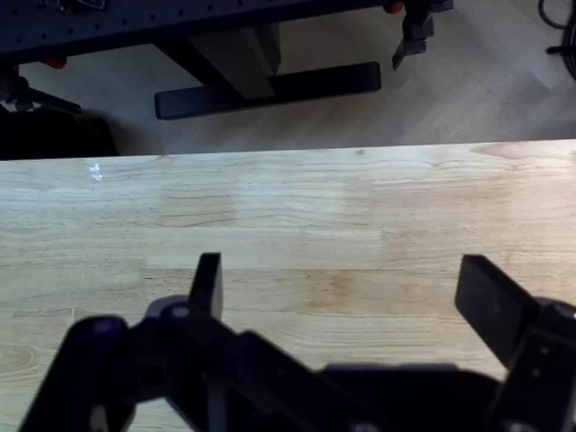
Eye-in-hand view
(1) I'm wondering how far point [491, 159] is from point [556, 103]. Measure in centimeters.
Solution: 93.0
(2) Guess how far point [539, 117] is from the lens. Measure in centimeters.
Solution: 123.8
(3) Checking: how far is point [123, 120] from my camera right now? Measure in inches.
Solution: 52.3
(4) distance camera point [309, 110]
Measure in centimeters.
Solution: 128.3
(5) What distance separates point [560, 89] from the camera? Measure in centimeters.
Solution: 123.1
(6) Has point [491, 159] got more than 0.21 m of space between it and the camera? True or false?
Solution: true
